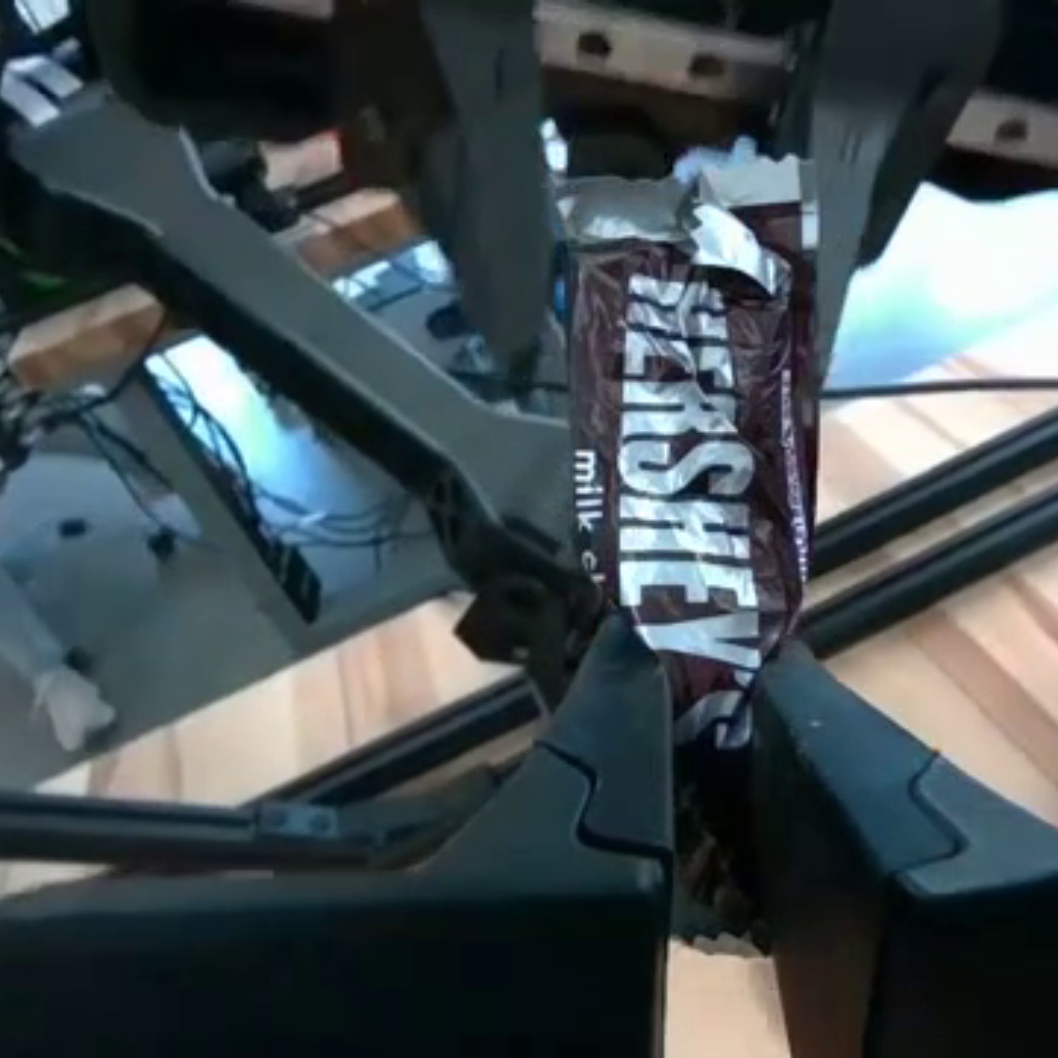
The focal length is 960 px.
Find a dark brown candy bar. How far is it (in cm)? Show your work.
Location: (692, 254)
Endpoints: (686, 187), (724, 926)
Size in pixels = sqrt((724 - 686)^2 + (926 - 187)^2) = 740 px
Physical size ≈ 7.5 cm
Distance = focal length * physical size / size in pixels = 960 * 7.5 / 740 = 9.7 cm
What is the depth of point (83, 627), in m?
2.311
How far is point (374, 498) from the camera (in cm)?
197.5
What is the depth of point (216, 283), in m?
0.374
